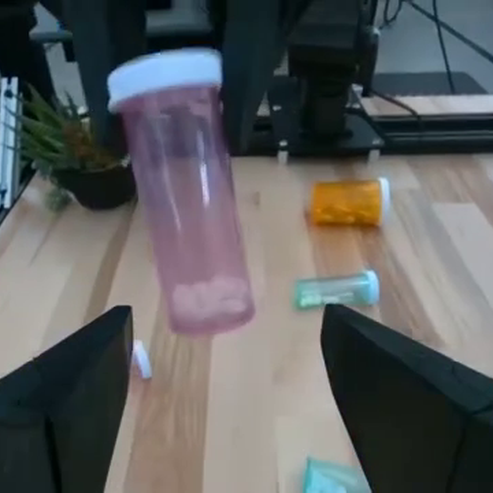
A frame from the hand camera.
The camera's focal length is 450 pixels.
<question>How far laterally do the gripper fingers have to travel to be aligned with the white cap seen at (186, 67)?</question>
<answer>Left: 0.4 in.</answer>
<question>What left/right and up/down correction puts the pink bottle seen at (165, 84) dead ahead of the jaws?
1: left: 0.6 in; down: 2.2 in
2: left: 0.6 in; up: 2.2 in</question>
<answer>2</answer>
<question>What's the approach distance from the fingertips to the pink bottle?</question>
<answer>0.4 in.</answer>
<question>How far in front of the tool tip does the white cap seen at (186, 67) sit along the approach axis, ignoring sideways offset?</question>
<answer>0.4 in.</answer>
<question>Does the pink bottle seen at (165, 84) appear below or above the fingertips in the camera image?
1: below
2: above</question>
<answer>2</answer>
